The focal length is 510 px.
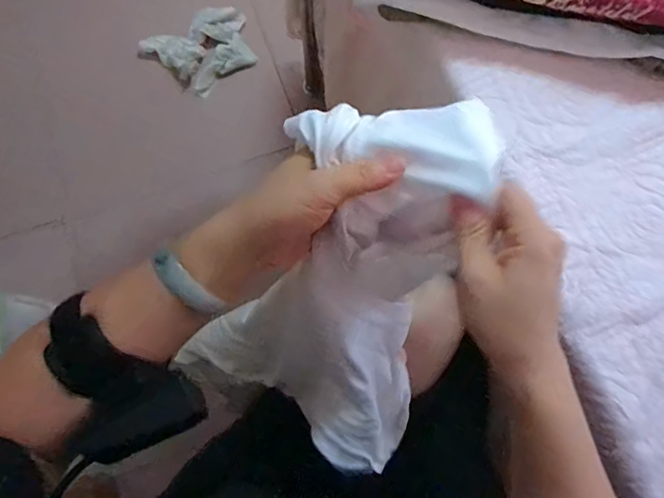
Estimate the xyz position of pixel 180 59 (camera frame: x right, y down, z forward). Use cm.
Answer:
(-31.0, -39.1, 107.5)

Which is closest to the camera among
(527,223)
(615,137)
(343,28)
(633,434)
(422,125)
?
(527,223)

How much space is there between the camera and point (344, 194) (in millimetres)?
291

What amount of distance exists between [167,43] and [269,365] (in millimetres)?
884

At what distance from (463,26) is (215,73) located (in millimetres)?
728

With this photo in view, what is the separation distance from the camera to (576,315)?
0.400 metres

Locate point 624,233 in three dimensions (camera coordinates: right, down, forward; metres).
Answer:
(0.247, -0.013, 0.414)

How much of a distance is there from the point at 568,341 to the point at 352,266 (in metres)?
0.197

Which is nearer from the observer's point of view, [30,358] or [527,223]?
[527,223]

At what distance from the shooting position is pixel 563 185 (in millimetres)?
426

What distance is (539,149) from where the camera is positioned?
43.4cm

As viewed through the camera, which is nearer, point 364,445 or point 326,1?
point 364,445

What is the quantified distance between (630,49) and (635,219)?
0.155m

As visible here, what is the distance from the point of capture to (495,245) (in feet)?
0.916

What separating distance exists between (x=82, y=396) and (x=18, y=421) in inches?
1.39

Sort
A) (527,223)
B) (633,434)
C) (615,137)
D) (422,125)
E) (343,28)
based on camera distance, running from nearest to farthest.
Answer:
(527,223) → (422,125) → (633,434) → (615,137) → (343,28)

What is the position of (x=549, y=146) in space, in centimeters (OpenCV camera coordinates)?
(19.1, -8.9, 43.4)

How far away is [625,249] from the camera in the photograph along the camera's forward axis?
1.352 feet

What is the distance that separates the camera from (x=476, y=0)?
44.1cm

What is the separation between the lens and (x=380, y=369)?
0.412 meters

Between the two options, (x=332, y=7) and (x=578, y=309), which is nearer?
(x=578, y=309)

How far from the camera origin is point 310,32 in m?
0.843
